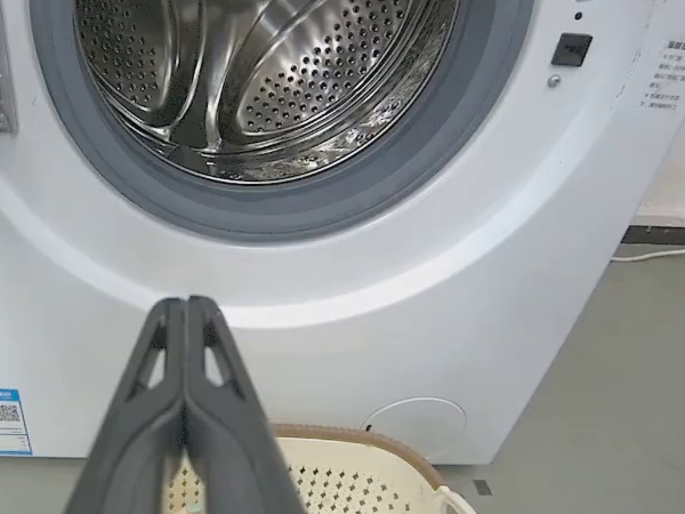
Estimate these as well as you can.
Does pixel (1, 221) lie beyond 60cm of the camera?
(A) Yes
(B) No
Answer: B
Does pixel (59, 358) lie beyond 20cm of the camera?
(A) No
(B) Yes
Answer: B
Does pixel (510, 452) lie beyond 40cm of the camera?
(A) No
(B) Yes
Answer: B
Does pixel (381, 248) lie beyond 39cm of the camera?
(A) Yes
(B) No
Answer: A
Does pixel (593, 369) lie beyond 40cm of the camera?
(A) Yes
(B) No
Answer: A
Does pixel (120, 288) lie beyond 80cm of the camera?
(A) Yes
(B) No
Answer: B
